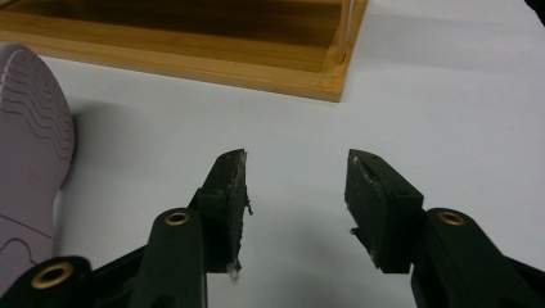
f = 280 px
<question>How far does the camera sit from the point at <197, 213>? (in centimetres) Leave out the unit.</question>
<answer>7.1</answer>
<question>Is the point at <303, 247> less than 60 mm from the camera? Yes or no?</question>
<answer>no</answer>
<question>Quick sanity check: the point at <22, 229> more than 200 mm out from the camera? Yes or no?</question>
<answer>no</answer>
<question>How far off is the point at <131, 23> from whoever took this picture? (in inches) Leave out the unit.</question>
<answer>12.0</answer>
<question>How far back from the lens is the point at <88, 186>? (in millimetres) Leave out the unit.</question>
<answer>171</answer>
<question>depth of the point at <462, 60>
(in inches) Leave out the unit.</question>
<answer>9.0</answer>
